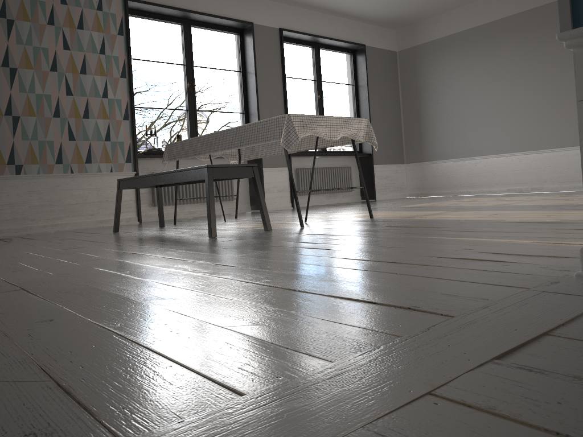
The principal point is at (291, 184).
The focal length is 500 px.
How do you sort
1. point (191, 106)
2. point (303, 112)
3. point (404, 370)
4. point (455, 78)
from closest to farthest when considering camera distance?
point (404, 370)
point (191, 106)
point (455, 78)
point (303, 112)

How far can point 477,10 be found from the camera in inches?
308

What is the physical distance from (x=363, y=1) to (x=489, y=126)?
271cm

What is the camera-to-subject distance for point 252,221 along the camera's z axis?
4719 millimetres

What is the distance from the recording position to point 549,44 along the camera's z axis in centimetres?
701

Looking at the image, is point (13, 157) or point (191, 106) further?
point (191, 106)

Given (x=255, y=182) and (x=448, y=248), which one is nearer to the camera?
(x=448, y=248)

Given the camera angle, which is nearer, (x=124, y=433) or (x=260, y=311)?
(x=124, y=433)

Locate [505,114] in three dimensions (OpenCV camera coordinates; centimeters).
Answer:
(321, -105, 754)

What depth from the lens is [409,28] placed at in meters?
8.81

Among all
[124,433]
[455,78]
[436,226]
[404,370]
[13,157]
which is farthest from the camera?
[455,78]

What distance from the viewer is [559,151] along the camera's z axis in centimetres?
697

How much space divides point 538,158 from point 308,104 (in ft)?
141

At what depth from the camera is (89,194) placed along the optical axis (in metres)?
5.48

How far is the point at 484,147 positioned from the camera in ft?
25.7

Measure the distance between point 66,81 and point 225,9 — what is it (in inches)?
93.8

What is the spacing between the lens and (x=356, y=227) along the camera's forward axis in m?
3.15

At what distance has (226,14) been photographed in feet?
22.1

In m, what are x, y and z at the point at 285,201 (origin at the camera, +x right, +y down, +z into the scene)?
(-0.09, 0.24, 7.21)

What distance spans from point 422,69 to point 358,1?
1.84m

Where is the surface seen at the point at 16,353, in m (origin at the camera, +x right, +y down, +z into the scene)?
(-0.49, 0.30, 0.90)

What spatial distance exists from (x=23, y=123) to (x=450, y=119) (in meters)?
6.22

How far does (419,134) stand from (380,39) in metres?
1.78
